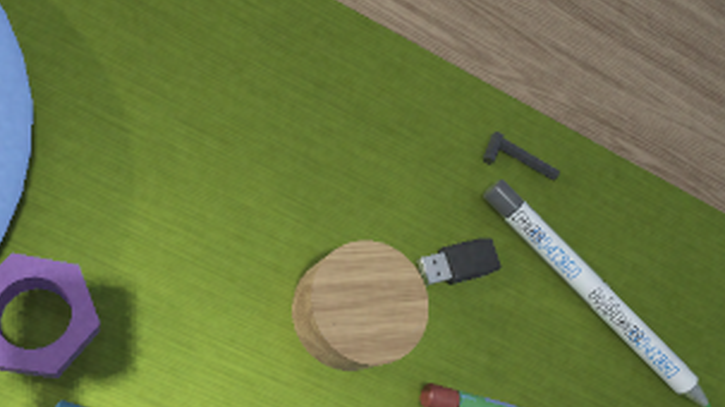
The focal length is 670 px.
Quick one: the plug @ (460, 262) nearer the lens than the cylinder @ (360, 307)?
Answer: No.
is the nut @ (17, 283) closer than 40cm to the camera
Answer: Yes.
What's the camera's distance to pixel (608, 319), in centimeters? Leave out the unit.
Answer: 32.4
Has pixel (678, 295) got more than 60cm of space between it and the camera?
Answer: No.
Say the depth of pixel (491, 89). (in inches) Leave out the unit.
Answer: 13.8
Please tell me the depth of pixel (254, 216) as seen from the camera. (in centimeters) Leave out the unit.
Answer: 28.1
